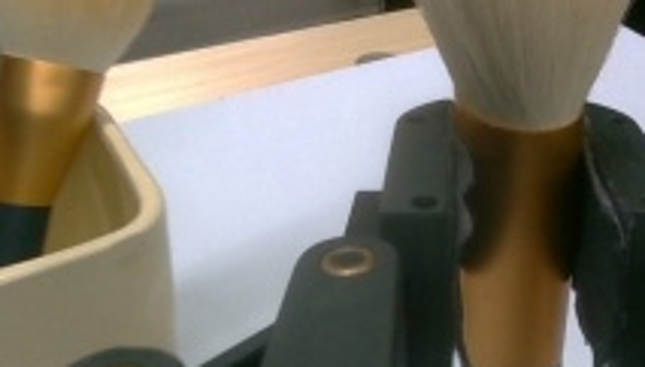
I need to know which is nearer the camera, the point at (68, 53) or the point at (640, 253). point at (640, 253)
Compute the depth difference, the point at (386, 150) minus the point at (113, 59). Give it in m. 0.187
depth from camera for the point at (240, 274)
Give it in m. 0.333
